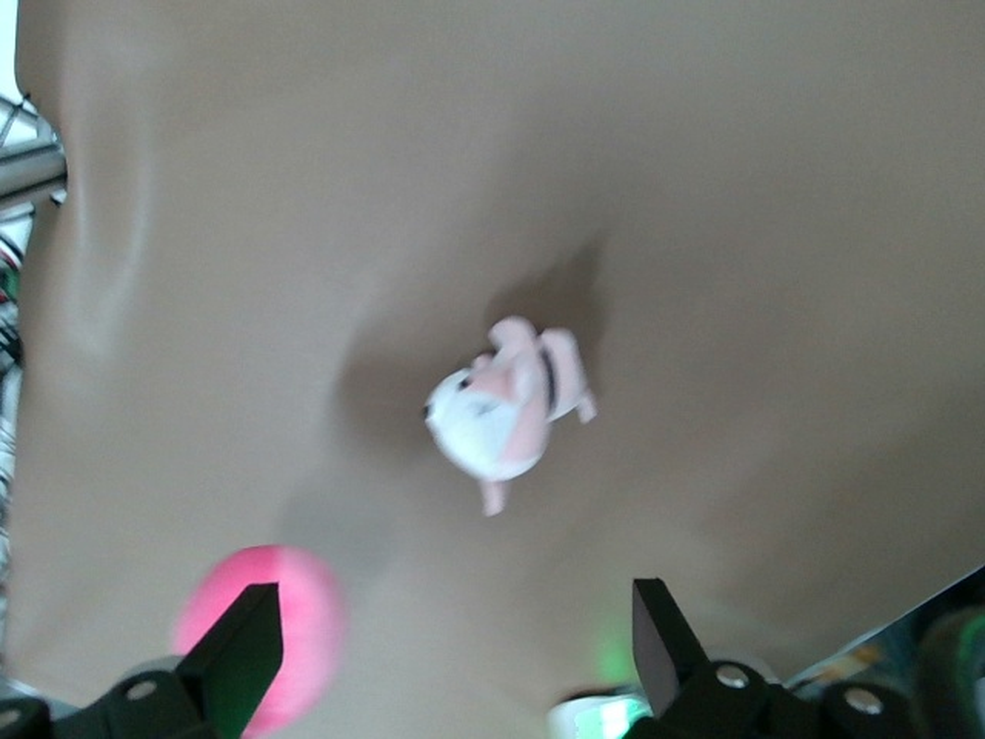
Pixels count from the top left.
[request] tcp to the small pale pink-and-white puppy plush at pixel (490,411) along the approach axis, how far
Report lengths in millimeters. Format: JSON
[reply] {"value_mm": 354}
